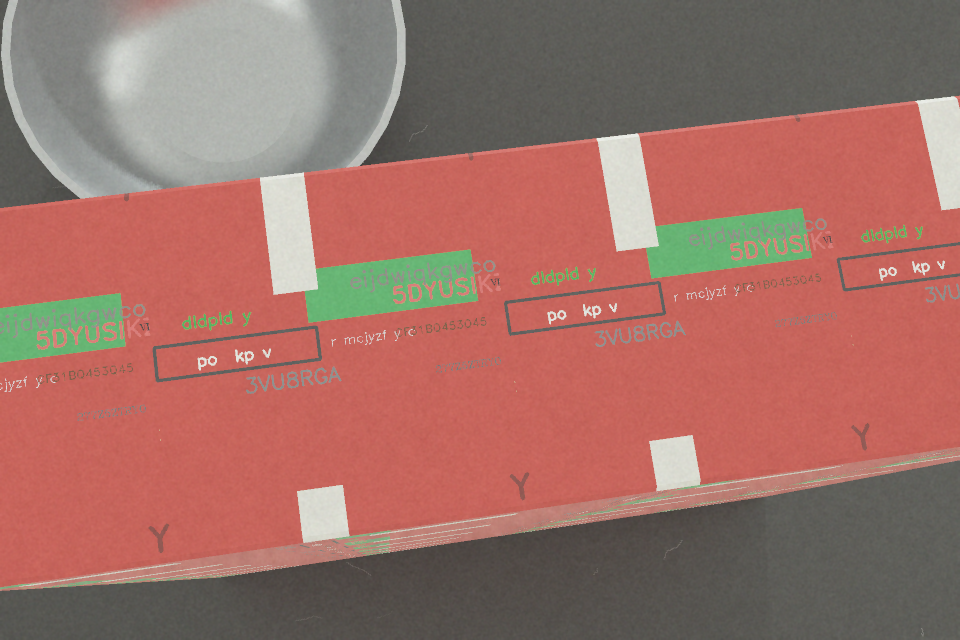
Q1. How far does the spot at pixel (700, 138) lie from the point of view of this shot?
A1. approx. 198 millimeters

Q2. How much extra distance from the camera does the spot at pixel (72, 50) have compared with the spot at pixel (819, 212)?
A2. approx. 266 millimeters

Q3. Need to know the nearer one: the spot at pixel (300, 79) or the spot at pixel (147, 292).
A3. the spot at pixel (147, 292)

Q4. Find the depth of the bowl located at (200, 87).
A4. approx. 482 millimeters

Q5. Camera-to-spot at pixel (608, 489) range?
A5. approx. 186 millimeters

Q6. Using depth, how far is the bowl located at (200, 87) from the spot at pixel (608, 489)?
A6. approx. 342 millimeters

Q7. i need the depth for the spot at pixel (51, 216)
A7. approx. 188 millimeters

